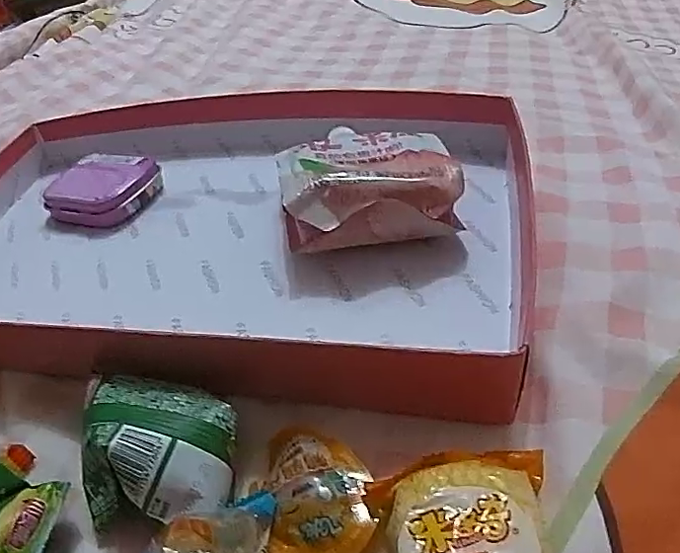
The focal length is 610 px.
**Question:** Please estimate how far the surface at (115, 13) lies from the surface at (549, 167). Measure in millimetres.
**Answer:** 711 mm

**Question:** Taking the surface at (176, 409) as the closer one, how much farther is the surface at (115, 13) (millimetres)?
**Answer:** 605 mm

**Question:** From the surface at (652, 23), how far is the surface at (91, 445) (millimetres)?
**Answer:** 702 mm

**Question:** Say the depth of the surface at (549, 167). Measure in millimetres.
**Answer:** 297 mm

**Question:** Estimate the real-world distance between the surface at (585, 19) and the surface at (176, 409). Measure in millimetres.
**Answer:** 542 mm

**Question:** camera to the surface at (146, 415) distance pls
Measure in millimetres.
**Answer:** 167 mm

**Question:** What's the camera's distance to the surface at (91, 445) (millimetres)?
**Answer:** 159 mm

